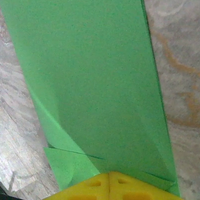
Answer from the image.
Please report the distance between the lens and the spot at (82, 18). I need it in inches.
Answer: 3.0 in.
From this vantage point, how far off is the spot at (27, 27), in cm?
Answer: 11.4 cm.
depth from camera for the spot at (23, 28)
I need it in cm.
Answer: 11.9 cm.
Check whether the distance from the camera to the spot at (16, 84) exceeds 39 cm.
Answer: No.
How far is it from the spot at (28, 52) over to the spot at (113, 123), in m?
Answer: 0.076 m.
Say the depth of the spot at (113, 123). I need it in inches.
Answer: 3.2 in.
